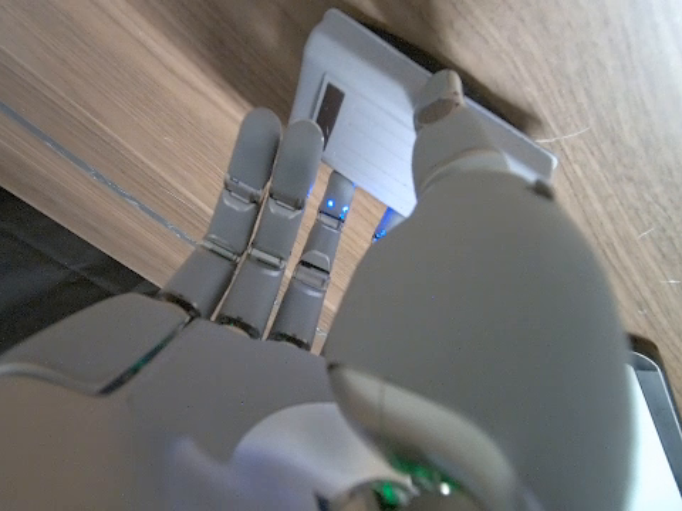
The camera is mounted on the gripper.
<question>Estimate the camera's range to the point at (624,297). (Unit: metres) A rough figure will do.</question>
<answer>0.21 m</answer>
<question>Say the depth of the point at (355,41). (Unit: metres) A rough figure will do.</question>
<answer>0.12 m</answer>
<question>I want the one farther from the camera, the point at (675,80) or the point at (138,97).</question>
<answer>the point at (138,97)</answer>
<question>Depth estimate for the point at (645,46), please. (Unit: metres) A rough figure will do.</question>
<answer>0.12 m</answer>
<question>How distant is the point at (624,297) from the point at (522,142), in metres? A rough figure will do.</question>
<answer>0.14 m</answer>
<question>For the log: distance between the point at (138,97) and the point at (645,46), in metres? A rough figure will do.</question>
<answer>0.26 m</answer>
